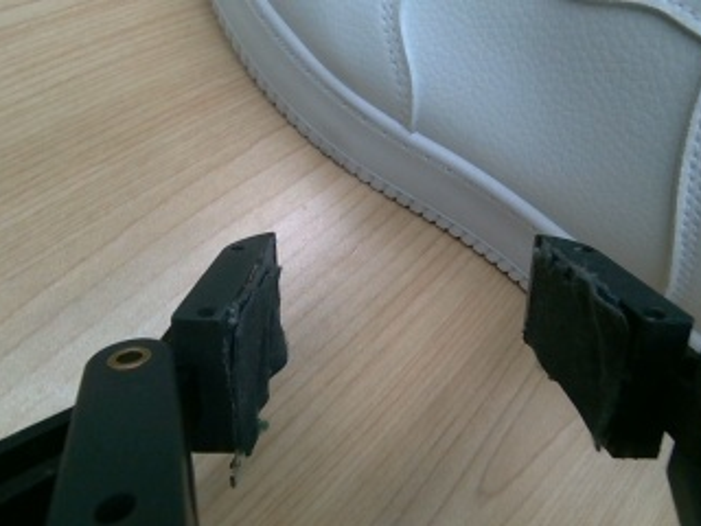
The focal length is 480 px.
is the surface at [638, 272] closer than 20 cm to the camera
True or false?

true

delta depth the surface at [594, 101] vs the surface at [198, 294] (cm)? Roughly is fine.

3

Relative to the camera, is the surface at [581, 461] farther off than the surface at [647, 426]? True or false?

true

